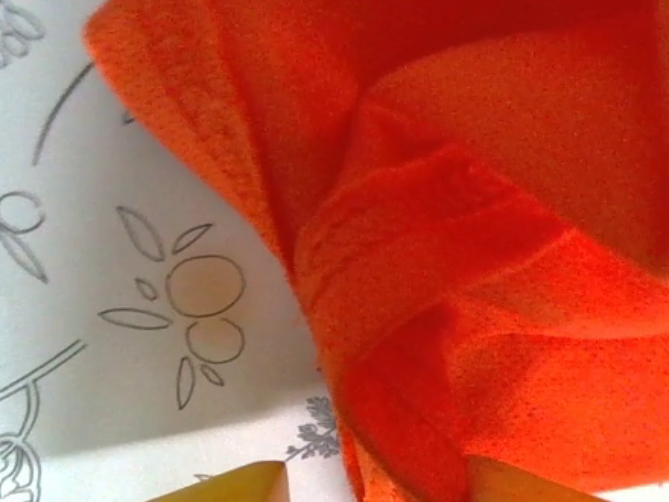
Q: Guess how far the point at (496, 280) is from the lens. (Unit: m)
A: approx. 0.095 m
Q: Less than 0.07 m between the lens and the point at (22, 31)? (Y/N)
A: N
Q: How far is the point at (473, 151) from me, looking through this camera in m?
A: approx. 0.087 m
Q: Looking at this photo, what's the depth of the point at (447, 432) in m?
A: approx. 0.098 m
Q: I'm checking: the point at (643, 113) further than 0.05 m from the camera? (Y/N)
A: Y
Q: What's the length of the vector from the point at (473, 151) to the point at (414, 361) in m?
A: approx. 0.035 m
